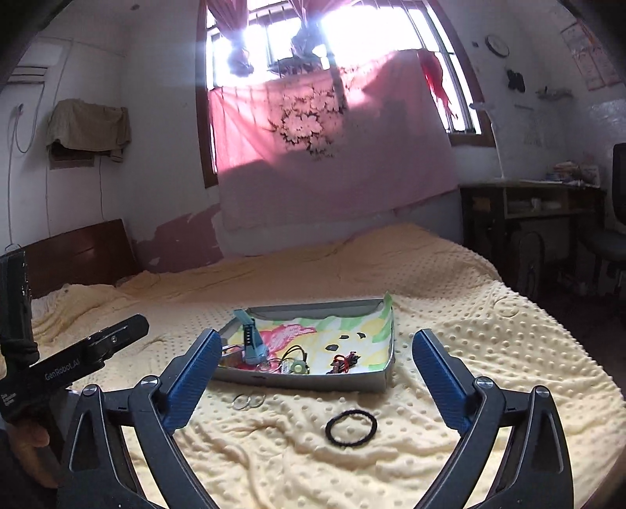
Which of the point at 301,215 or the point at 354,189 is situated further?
the point at 301,215

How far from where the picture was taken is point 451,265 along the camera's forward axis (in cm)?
60.6

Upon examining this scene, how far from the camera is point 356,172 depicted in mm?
1166

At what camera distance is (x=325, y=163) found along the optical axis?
1.186 m

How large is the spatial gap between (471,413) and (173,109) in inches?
75.56

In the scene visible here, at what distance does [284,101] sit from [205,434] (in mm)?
1467

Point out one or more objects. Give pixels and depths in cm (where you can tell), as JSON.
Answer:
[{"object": "blue watch strap", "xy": [250, 339], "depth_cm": 39.5}, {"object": "green-bead hair tie", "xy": [299, 366]}, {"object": "black hair tie", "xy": [351, 428]}, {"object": "red beaded bracelet", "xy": [344, 360]}, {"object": "wooden headboard", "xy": [78, 255]}]

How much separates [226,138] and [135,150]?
86.0 cm

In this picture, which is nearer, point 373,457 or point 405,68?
point 373,457

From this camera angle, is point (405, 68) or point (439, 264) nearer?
point (439, 264)

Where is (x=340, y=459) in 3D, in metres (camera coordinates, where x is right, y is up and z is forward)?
(0.026, -0.201, 0.187)

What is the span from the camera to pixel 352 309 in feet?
1.700

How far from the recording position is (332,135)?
114.5 cm

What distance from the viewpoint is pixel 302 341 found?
0.448m

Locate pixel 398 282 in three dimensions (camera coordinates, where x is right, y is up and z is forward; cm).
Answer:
(23.7, -5.0, 64.8)

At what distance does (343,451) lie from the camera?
0.194 meters

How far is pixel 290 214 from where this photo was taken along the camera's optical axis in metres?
1.284

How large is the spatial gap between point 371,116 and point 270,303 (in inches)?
41.75
